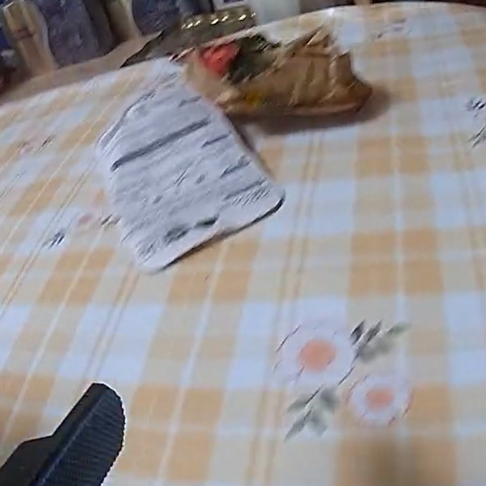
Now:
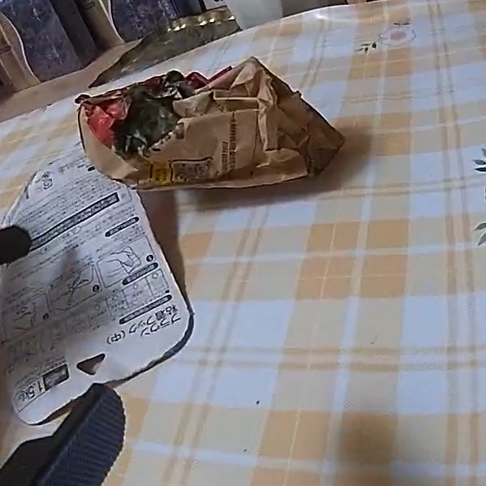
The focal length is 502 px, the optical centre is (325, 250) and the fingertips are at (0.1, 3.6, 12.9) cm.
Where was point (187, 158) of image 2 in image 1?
[275, 89]
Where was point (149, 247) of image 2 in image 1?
[241, 152]
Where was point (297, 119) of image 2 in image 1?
[347, 71]
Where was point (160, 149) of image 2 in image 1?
[258, 81]
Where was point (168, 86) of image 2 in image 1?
[257, 42]
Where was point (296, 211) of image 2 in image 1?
[344, 133]
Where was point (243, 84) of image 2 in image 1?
[316, 43]
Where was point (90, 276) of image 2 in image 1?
[195, 171]
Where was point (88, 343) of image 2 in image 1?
[202, 211]
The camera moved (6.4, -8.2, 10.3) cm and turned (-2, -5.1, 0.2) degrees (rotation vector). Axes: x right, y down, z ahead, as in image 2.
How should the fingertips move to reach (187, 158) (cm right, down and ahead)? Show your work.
In image 1: (275, 89)
Lens distortion: small
Corrected for the turn = (275, 89) rotated by (2, 5.1, -0.2) degrees = (319, 70)
Shift in x = 319 - 187 = 132 px
Pixels from centre = 319 - 325 = -6 px
Depth = (focal length × move right - pixels from centre × move ahead) / shift = (502 × 6.4 - (-6) × 10.3) / 132 = (3212.8 - (-61.8)) / 132 = 3274.6 / 132 = 24.8 cm
Right of the camera ≈ -7.1 cm
Down from the camera ≈ -4.7 cm
Offset = (right, down, depth) - fingertips = (-7.1, -4.7, 24.8) - (0.1, 3.6, 12.9) = (-7.2, -8.3, 11.9) cm
Is that point where the fingertips would close? no
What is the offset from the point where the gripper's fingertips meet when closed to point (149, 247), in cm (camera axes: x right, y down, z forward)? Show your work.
In image 1: (241, 152)
Lens distortion: small
Corrected for the turn = (241, 152) rotated by (2, 5.1, -0.2) degrees = (286, 135)
Shift in x = 286 - 149 = 137 px
Pixels from centre = 286 - 325 = -39 px
Depth = (focal length × move right - pixels from centre × move ahead) / shift = (502 × 6.4 - (-39) × 10.3) / 137 = (3212.8 - (-401.7)) / 137 = 3614.5 / 137 = 26.4 cm
Right of the camera ≈ -9.7 cm
Down from the camera ≈ -0.2 cm
Offset = (right, down, depth) - fingertips = (-9.7, -0.2, 26.4) - (0.1, 3.6, 12.9) = (-9.8, -3.8, 13.5) cm
Is that point where the fingertips would close? no
